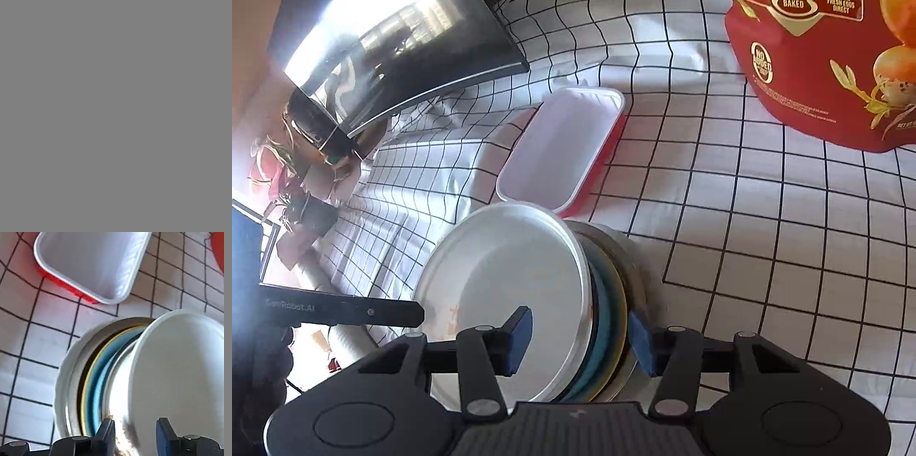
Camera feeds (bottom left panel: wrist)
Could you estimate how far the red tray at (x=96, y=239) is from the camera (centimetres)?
approximately 35.3 centimetres
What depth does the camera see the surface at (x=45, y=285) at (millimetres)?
approximately 308 millimetres
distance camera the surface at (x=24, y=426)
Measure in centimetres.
approximately 25.8 centimetres
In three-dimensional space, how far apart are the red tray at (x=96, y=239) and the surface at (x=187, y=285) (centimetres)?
approximately 15.4 centimetres
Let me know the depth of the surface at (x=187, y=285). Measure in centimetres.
approximately 41.4 centimetres
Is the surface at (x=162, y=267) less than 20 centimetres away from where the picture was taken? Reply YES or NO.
NO
